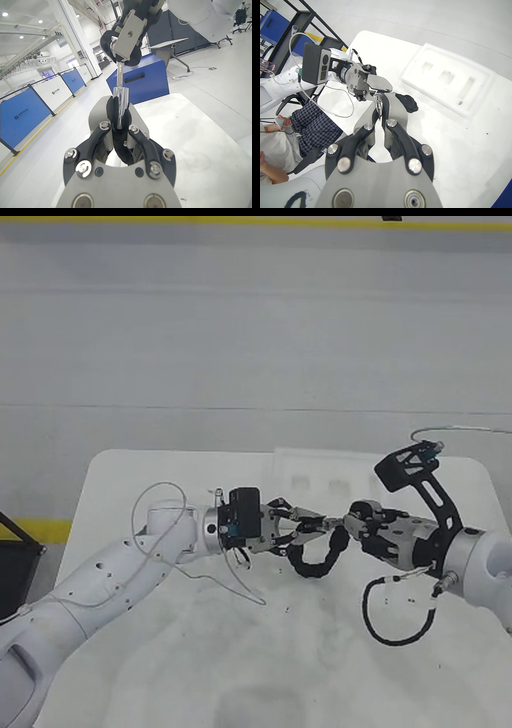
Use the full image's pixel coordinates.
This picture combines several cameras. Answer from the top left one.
Measured from the camera, the point at (x=34, y=186) is 1.06 m away.
Comparing the point at (x=75, y=165) with the lock @ (x=120, y=102), the nearer to the camera is the point at (x=75, y=165).
From the lens, the key @ (x=119, y=74) is about 0.12 m away.
